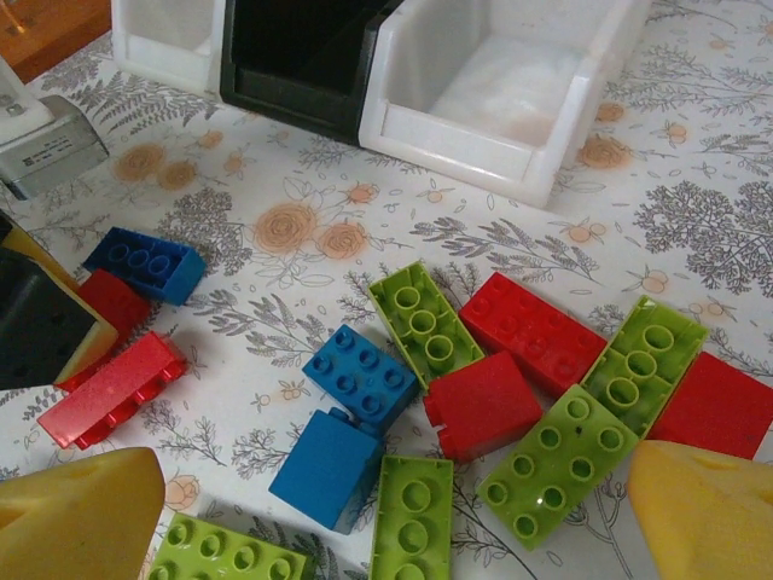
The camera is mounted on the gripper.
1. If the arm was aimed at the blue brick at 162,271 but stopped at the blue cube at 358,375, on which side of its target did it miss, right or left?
right
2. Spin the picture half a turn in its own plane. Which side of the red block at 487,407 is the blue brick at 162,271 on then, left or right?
right
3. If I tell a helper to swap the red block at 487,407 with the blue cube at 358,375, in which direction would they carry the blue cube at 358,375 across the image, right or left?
right
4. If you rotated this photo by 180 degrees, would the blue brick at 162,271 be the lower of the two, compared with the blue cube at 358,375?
yes
